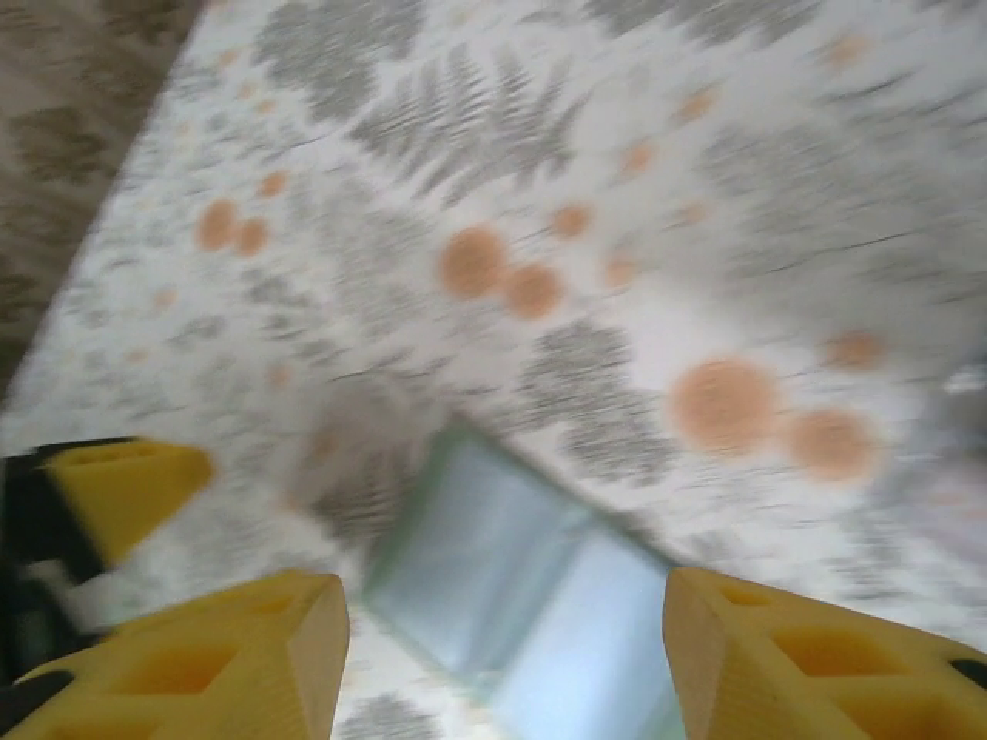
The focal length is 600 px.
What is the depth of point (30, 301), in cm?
54.7
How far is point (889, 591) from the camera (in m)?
0.21
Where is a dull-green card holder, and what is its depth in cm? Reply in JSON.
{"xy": [501, 577], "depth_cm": 27.7}
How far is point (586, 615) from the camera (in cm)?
25.7
